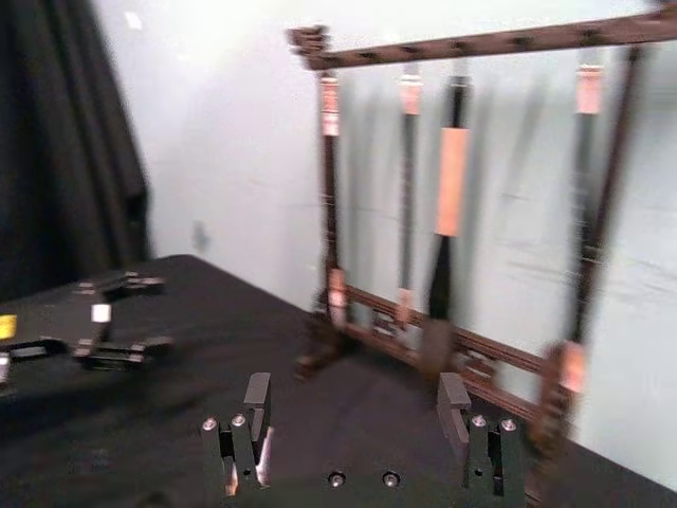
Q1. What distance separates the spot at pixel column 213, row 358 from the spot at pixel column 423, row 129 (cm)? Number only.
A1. 36.6

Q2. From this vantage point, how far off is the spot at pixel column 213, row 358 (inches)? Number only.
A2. 20.5

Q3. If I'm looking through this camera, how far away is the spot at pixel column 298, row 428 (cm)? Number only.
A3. 40.7

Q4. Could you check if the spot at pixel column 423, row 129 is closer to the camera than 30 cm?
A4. no

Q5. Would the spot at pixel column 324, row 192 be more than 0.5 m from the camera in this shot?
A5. no

